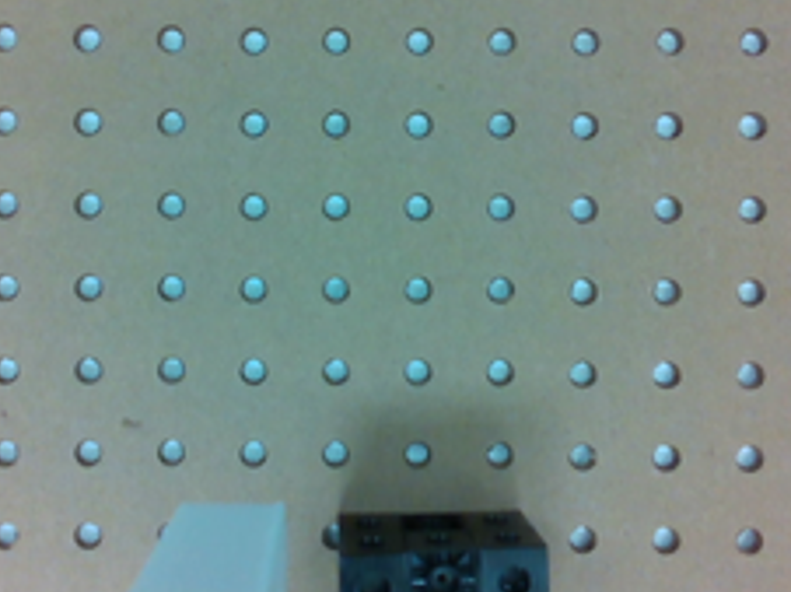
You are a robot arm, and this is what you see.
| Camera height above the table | 33.1 cm. |
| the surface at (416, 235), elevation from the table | 0.0 cm. |
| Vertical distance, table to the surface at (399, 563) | 3.8 cm. |
